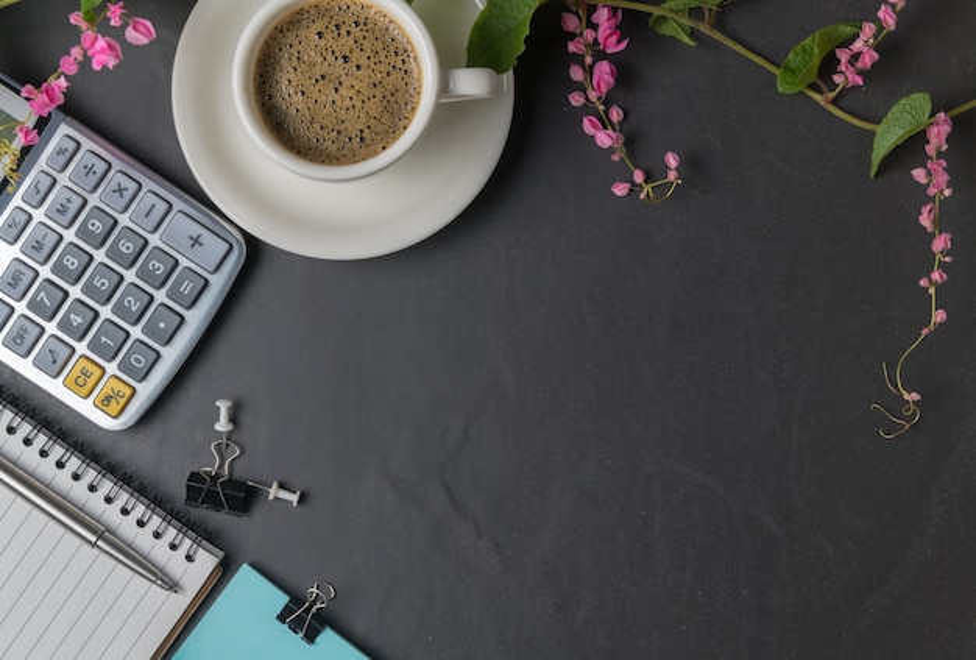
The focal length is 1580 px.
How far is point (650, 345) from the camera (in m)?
0.704
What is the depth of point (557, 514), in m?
0.706
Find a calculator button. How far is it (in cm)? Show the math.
Location: (195, 242)
Edge pixels: (169, 225), (222, 259)
Size in the image = √((222 - 169)² + (259 - 225)²) = 63 px
Physical size ≈ 2.7 cm
Distance from the camera = focal length · physical size / size in the image = 1580 · 2.7 / 63 = 67.7 cm
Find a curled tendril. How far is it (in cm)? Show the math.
Location: (906, 409)
Edge pixels: (886, 364), (900, 434)
Size in the image = √((900 - 886)² + (434 - 364)²) = 71 px
Physical size ≈ 3.2 cm
Distance from the camera = focal length · physical size / size in the image = 1580 · 3.2 / 71 = 71.2 cm
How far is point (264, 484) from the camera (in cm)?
70.5
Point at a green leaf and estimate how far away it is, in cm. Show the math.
Location: (900, 125)
Edge pixels: (872, 177), (926, 94)
Size in the image = √((926 - 872)² + (177 - 94)²) = 99 px
Physical size ≈ 4.2 cm
Distance from the camera = focal length · physical size / size in the image = 1580 · 4.2 / 99 = 67.0 cm
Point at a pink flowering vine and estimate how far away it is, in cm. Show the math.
Location: (936, 272)
Edge pixels: (898, 434), (945, 116)
Size in the image = √((945 - 898)² + (434 - 116)²) = 321 px
Physical size ≈ 13.9 cm
Distance from the camera = focal length · physical size / size in the image = 1580 · 13.9 / 321 = 68.4 cm
